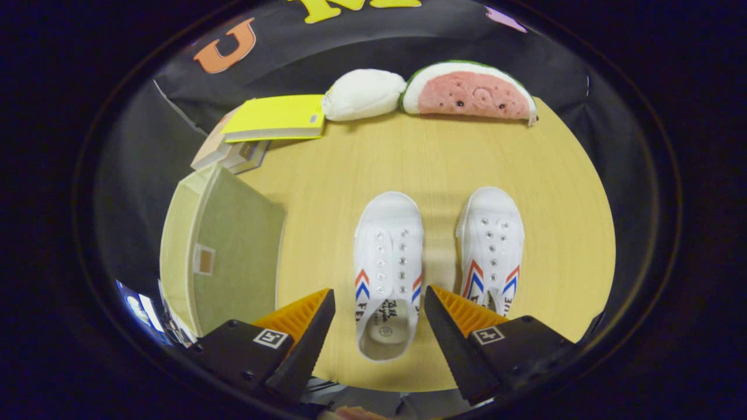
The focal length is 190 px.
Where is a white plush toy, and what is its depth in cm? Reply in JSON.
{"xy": [362, 97], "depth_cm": 29.4}
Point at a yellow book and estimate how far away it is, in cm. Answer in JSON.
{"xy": [276, 117], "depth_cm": 31.9}
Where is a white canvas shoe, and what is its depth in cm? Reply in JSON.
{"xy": [380, 266], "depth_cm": 18.4}
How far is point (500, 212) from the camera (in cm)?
18.9
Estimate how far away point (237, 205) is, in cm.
20.6
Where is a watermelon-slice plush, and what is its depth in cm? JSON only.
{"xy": [463, 88], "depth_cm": 23.9}
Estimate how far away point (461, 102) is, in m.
0.270
